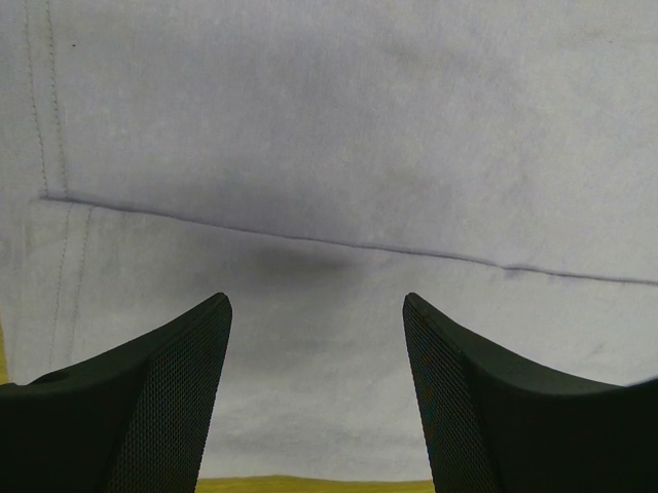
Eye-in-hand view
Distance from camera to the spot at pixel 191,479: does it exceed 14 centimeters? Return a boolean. False
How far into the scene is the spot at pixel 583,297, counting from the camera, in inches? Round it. 8 inches from the camera.
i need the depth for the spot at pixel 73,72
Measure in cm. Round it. Approximately 14 centimeters.
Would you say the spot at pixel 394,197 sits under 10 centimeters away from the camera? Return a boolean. False
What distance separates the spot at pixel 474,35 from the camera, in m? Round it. Roughly 0.15 meters.
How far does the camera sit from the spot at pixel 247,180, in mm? Approximately 158 millimeters.
